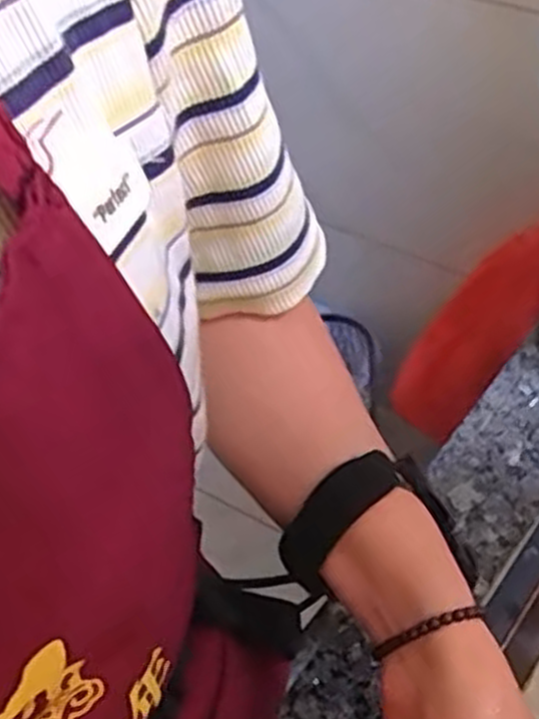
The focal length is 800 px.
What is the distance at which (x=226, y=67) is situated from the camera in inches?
11.67

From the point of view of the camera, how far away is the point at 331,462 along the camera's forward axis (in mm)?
342

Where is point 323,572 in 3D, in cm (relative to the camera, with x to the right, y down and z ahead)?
(2.3, 9.3, 34.1)

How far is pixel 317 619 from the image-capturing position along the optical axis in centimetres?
45.3

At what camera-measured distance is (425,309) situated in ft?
4.03

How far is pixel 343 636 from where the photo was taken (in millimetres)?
447

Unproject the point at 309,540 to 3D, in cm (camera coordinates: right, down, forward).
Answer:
(1.7, 7.9, 34.6)

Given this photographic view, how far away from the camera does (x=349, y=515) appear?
335mm

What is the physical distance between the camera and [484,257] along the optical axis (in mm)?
1166

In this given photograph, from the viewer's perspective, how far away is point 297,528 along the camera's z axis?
34.9cm

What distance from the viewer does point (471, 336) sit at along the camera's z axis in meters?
1.18
